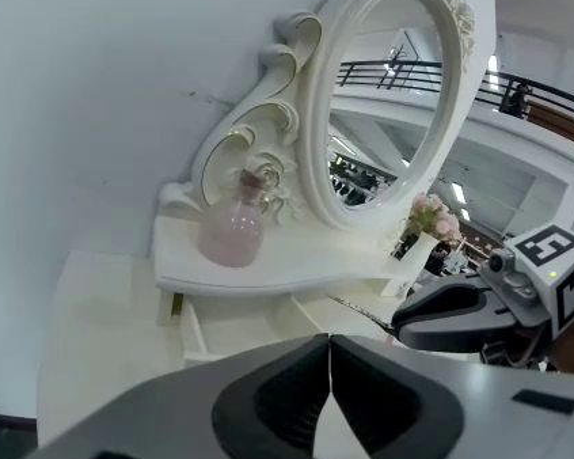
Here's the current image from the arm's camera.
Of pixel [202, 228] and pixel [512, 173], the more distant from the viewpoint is pixel [512, 173].
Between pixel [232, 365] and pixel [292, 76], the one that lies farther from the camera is pixel [292, 76].
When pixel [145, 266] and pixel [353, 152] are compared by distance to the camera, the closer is pixel [145, 266].
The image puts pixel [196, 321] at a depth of 18.3 cm.
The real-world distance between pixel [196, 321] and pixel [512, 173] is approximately 369.4 cm.
